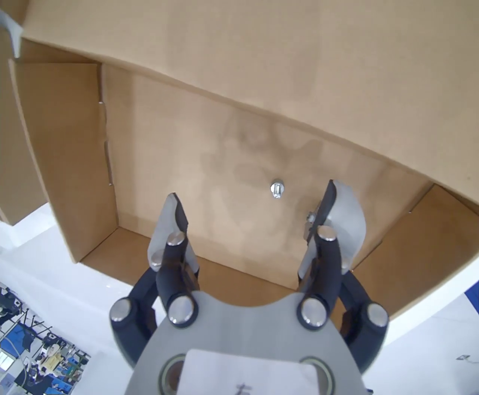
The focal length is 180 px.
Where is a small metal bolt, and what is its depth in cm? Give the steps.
Pixel: (278, 190)
Opposite edges: (277, 179), (277, 198)
Size in the image = 198 - 179 = 19 px
True size ≈ 1.8 cm
Depth = focal length × true size / size in the image = 180 × 1.8 / 19 = 17.1 cm
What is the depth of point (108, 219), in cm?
21.3
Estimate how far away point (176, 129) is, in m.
0.160
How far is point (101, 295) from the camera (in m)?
0.343
